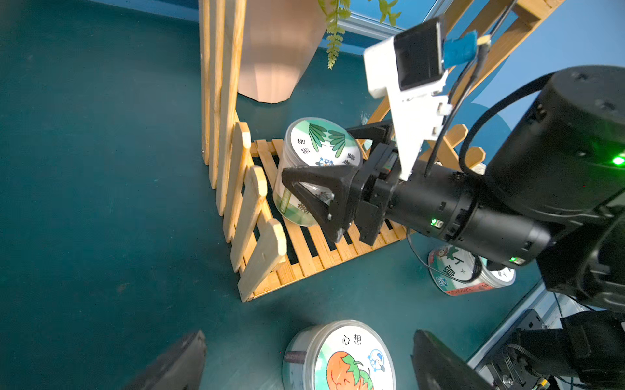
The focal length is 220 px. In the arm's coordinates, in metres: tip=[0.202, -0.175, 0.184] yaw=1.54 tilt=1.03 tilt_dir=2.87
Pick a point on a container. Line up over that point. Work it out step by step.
Container: at (339, 351)
Going straight down, the gripper lands at: (248, 342)
Error right in the picture ≈ 0.066 m
Error up in the picture ≈ -0.008 m
Picture right, in the arm's axes = (cos(yaw), sin(yaw)) = (cos(1.54), sin(1.54)) = (0.031, 1.000)
Picture up, in the arm's axes = (-sin(yaw), cos(yaw)) = (-1.000, 0.031)
Move = error right * picture right + error up * picture up = 0.066 * (0.031, 1.000) + (-0.008) * (-1.000, 0.031) = (0.010, 0.066) m
Target = tip + move = (0.202, -0.175) + (0.010, 0.066) = (0.212, -0.109) m
Distance to move = sqrt(0.010^2 + 0.066^2) = 0.067 m
Lined up before the move (within 0.02 m)? 0.067 >= 0.02, so no
